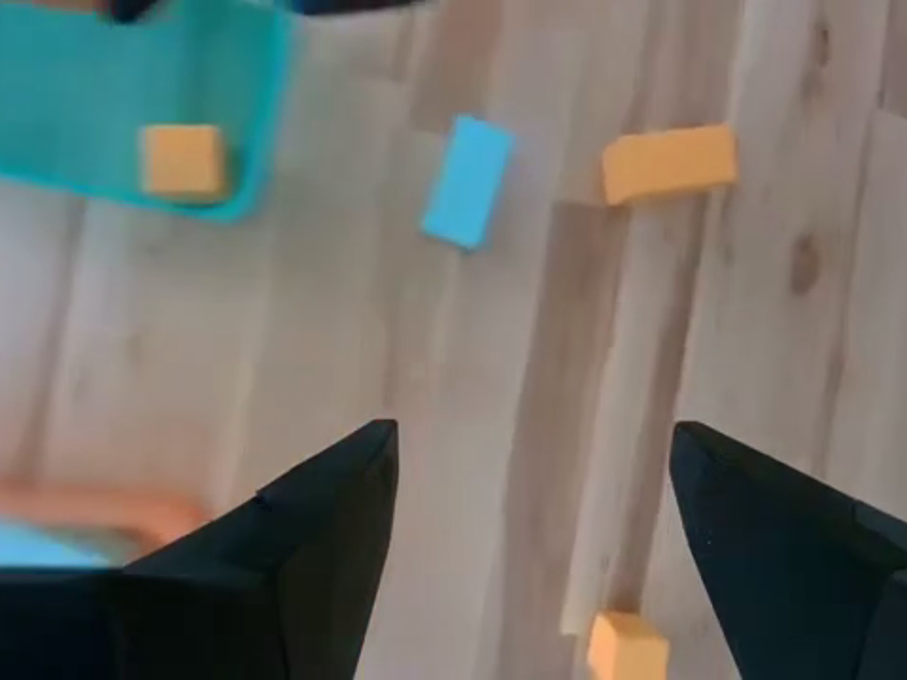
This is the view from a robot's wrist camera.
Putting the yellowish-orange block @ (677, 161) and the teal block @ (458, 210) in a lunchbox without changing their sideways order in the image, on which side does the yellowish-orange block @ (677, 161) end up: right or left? right
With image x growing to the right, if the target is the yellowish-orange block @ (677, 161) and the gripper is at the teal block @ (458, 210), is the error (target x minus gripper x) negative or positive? positive
